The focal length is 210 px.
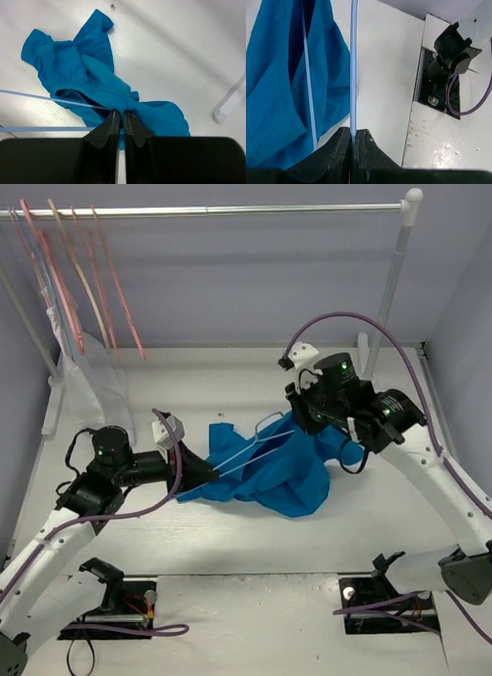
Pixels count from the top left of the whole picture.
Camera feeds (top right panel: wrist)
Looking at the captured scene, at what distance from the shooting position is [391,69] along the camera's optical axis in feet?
1.782

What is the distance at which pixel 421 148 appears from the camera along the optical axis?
43.6 centimetres

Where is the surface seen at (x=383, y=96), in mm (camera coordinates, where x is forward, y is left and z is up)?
(484, -32, -12)

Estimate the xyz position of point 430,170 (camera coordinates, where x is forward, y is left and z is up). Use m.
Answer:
(0.033, -0.010, -0.013)

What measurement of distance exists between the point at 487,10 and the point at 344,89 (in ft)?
0.963

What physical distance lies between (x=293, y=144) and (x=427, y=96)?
344 mm

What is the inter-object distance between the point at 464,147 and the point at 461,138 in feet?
0.073

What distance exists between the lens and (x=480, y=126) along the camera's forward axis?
1.717 ft

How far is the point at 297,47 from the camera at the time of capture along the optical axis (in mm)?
256

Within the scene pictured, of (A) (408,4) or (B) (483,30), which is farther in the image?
(A) (408,4)

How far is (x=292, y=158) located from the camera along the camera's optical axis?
0.292m

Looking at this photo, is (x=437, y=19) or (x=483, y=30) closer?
(x=483, y=30)

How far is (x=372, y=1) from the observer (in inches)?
27.31

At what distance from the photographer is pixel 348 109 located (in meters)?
0.411

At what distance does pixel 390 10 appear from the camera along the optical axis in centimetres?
69.4

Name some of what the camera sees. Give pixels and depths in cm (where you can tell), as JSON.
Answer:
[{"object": "cloth", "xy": [270, 94], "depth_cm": 24.8}, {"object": "hanger", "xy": [354, 56]}]

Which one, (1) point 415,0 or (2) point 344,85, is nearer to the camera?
(2) point 344,85

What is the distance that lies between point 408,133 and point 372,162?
0.378 meters
